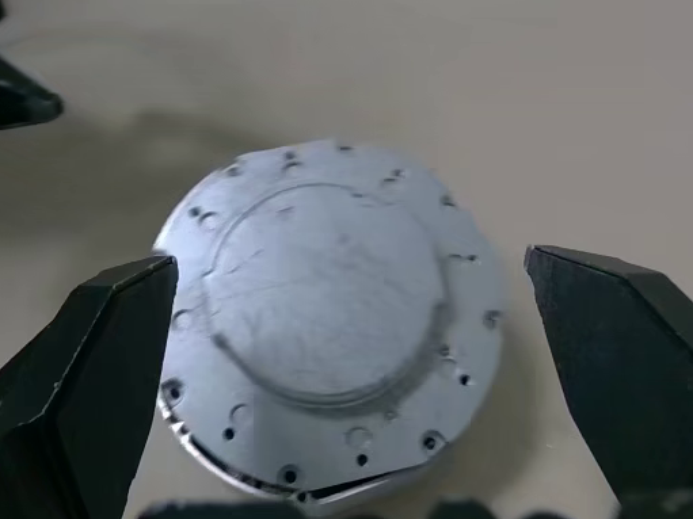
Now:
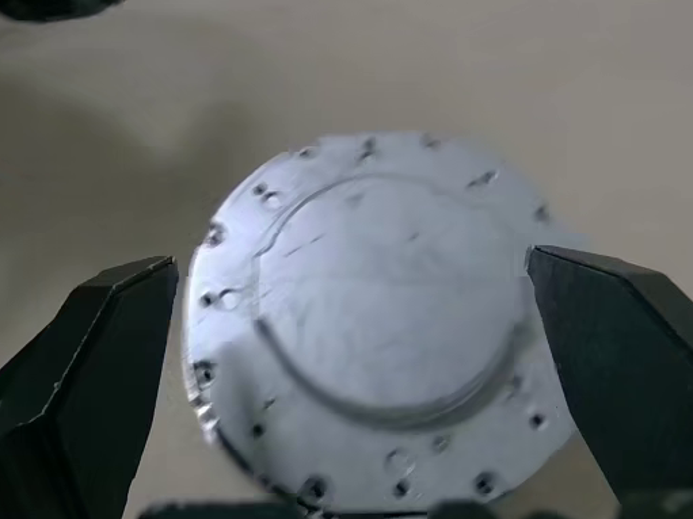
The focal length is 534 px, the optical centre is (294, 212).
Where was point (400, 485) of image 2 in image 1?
[360, 458]
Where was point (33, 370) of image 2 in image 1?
on the gripper
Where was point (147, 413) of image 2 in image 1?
on the gripper
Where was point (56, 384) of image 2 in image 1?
on the gripper
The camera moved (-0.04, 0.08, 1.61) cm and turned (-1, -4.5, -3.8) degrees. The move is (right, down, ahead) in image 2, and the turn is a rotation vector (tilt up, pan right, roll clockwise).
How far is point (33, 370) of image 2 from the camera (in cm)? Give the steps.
In image 1: it moves with the camera, so can't triangulate
Estimated depth ≈ 6.2 cm
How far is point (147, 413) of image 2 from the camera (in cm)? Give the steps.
In image 1: it moves with the camera, so can't triangulate
Estimated depth ≈ 8.3 cm
